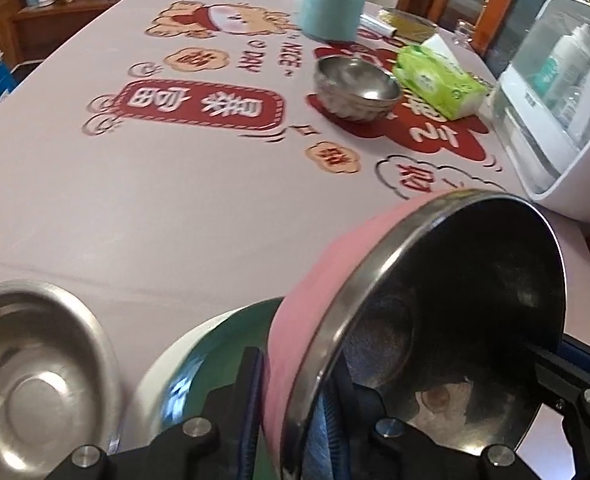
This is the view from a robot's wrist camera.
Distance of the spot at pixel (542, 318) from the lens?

11.9 centimetres

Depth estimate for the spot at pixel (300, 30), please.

60.0 centimetres

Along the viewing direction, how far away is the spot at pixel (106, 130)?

35.2 centimetres

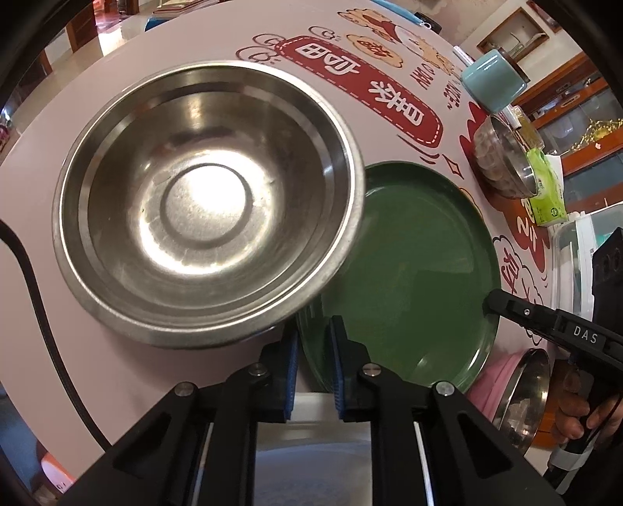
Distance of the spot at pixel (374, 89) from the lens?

19.6 centimetres

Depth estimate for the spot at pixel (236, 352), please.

11.9 centimetres

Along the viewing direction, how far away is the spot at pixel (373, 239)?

14.3 centimetres

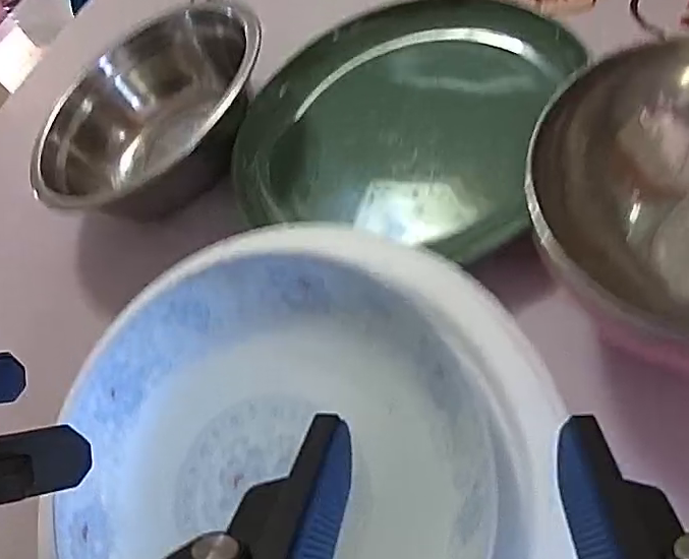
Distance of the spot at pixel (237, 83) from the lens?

27.9 centimetres

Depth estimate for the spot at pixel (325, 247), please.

23.1 centimetres

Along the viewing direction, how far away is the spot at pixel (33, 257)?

36.1 centimetres

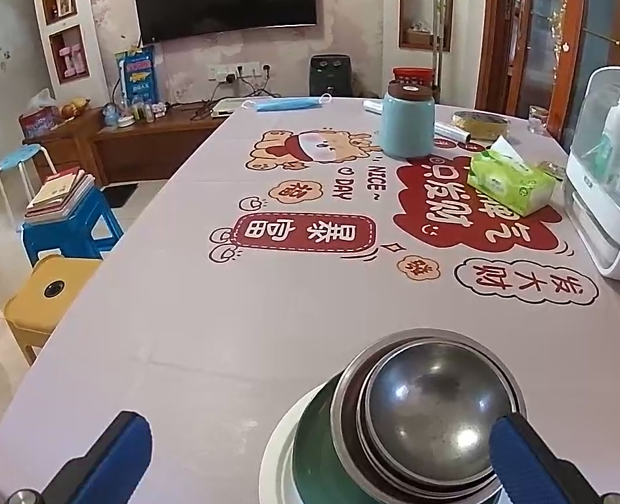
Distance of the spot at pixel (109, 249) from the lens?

160.7 centimetres

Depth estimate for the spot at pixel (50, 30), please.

201.3 centimetres

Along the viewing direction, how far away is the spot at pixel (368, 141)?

84.6 centimetres

